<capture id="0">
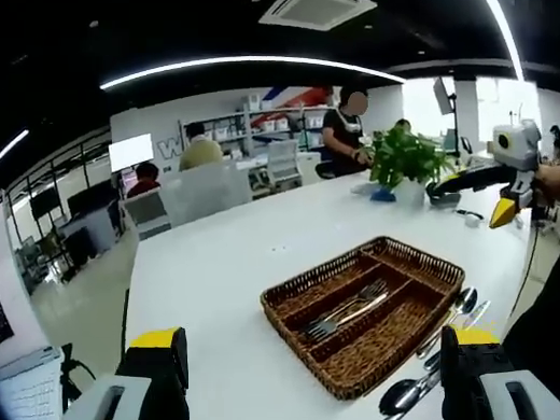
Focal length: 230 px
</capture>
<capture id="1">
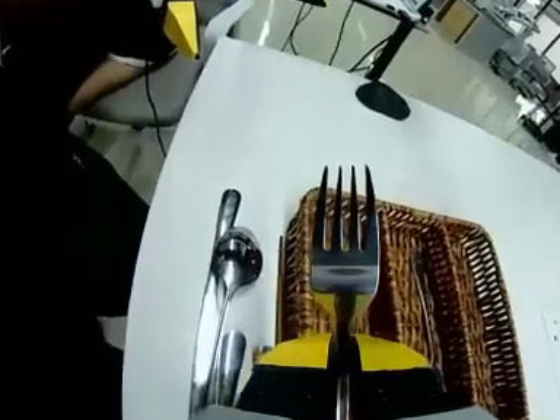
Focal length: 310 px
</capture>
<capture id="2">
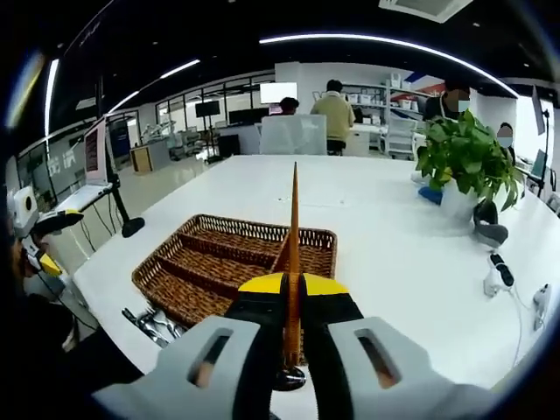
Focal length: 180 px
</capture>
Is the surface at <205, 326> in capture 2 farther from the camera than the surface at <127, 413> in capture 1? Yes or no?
No.

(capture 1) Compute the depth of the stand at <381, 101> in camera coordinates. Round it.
Roughly 19 inches.

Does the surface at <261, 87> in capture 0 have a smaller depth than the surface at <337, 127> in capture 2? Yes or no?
No.

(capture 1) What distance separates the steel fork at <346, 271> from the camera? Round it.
Roughly 4 inches.

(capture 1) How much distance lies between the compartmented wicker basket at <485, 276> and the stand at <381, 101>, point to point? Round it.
Roughly 13 inches.

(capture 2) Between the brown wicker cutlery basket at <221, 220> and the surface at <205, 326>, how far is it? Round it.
Roughly 15 inches.

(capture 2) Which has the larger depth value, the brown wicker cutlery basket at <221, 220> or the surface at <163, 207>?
The surface at <163, 207>.

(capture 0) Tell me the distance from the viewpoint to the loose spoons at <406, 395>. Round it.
Roughly 8 inches.

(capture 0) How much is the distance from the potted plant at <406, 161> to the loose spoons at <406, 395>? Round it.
Roughly 30 inches.

